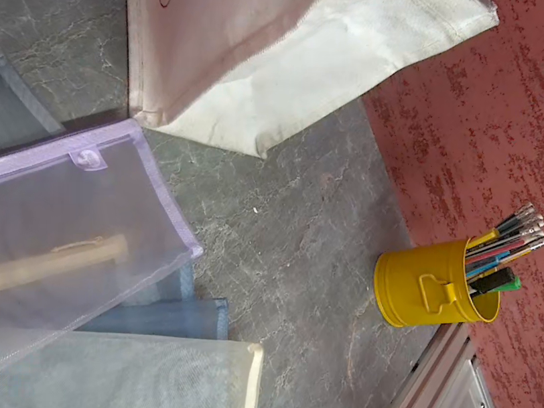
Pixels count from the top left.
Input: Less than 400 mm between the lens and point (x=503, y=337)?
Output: No
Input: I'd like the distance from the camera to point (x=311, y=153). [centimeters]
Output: Around 53.4 cm
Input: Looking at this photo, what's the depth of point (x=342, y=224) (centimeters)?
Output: Around 54.8 cm
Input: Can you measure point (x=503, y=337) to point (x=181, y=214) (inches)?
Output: Around 22.4 in
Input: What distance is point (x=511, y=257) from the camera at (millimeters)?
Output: Around 507 mm
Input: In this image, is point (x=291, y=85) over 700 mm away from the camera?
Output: No
